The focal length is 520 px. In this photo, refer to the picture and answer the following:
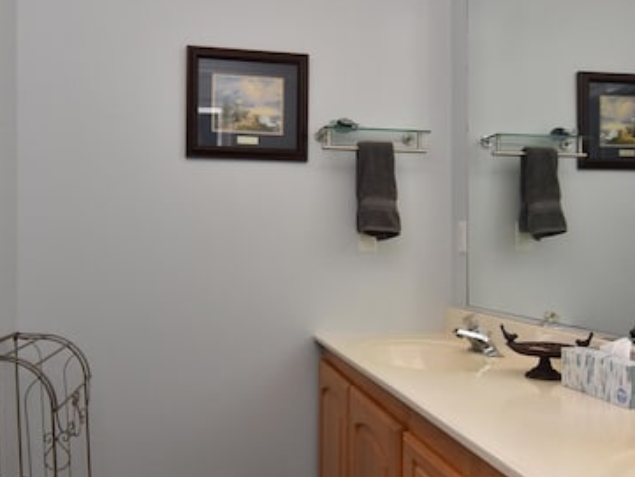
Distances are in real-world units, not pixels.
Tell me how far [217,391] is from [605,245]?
1.37 meters

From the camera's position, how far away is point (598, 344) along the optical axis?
1376mm

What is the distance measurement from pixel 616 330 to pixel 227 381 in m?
1.28

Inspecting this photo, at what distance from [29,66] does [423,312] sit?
170 centimetres

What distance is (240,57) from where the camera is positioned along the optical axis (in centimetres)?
194

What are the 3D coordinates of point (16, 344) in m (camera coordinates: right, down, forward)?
(-1.01, 0.36, 1.72)

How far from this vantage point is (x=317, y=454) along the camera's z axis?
199 centimetres

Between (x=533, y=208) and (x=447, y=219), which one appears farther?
(x=447, y=219)

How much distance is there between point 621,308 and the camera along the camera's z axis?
138cm

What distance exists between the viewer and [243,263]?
1.95 metres

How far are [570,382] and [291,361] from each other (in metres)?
1.03

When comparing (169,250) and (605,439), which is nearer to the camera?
(605,439)

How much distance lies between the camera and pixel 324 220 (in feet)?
6.63

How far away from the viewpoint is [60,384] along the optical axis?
180cm

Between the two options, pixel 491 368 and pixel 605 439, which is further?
pixel 491 368

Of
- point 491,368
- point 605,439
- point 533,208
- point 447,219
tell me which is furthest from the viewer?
point 447,219

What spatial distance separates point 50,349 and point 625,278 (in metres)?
1.82

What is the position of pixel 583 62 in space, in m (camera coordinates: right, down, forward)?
(0.78, -0.51, 1.57)

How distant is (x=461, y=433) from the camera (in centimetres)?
89

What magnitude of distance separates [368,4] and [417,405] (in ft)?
5.28

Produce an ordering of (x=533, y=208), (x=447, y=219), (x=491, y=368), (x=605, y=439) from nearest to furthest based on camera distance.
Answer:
(x=605, y=439) < (x=491, y=368) < (x=533, y=208) < (x=447, y=219)

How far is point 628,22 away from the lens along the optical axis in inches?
56.3

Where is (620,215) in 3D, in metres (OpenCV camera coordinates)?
(0.83, -0.06, 1.46)
